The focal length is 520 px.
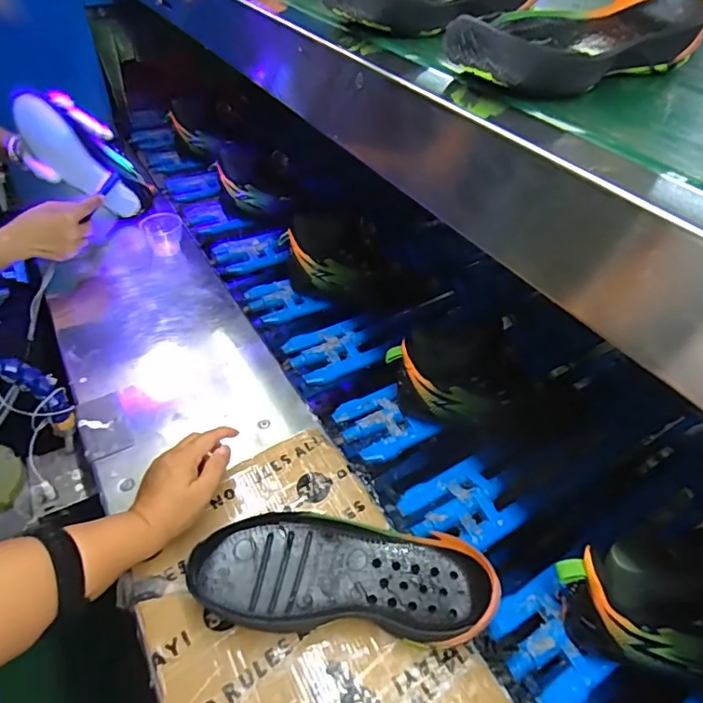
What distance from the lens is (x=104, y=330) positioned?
0.725m

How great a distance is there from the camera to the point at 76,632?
0.472 meters

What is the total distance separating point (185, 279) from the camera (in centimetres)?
79.7

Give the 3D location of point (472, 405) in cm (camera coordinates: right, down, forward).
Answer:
(14.5, 6.3, 63.5)

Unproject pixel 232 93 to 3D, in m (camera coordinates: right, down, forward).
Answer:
(-0.276, -0.599, 1.170)

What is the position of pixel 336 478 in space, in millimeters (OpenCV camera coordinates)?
(-16, 132, 564)

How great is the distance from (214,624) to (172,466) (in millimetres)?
139

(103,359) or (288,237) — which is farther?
(288,237)

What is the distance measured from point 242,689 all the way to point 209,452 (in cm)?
20.1

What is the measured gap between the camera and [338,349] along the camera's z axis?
0.754 metres

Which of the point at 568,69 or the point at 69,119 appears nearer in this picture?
the point at 568,69

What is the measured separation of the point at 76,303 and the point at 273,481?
18.23 inches

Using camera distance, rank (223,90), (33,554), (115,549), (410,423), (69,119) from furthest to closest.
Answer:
1. (223,90)
2. (69,119)
3. (410,423)
4. (115,549)
5. (33,554)

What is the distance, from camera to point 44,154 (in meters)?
0.796

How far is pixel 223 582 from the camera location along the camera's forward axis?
1.536 ft

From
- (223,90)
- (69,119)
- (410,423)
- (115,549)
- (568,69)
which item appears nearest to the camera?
(568,69)

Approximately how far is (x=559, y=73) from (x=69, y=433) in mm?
606

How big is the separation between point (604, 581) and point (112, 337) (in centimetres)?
63.0

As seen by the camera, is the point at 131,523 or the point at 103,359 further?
the point at 103,359

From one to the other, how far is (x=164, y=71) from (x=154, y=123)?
0.516ft

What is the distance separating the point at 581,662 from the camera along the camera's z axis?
496 millimetres

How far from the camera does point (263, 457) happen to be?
581 mm

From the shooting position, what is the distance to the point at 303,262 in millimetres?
797
